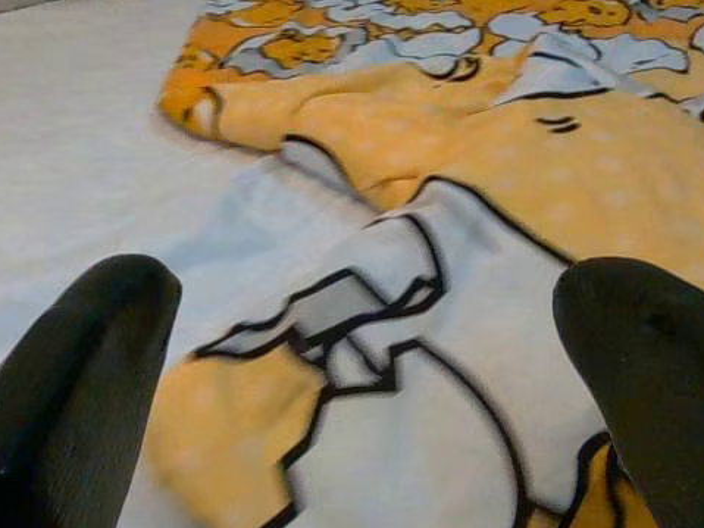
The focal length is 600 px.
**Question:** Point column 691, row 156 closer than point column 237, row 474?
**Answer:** no

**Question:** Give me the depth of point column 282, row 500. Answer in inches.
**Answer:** ~9.0 inches

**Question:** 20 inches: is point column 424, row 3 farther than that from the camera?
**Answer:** yes

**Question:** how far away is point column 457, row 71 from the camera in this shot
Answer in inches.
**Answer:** ~18.7 inches

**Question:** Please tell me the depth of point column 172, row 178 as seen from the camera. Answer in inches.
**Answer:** ~17.7 inches

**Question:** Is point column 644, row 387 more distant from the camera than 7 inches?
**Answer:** no

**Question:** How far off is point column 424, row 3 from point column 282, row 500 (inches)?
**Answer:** ~30.2 inches

